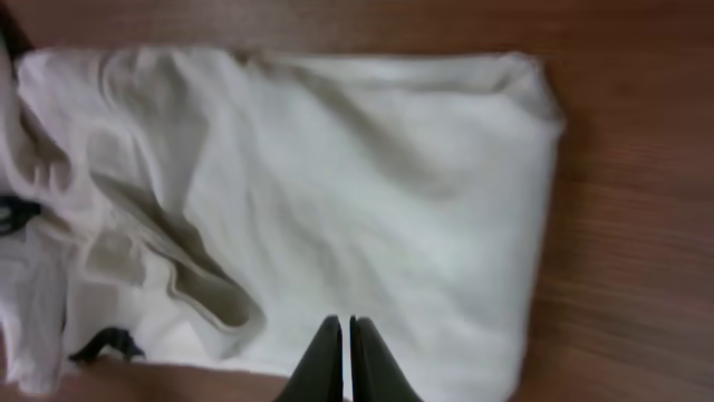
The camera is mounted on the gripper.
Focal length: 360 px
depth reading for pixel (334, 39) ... 6 inches
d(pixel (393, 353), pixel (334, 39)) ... 6 inches
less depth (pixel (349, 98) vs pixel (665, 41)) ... pixel (665, 41)
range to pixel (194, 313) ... 8 inches
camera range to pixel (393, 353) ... 7 inches
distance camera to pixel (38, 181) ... 10 inches
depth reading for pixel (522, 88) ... 5 inches
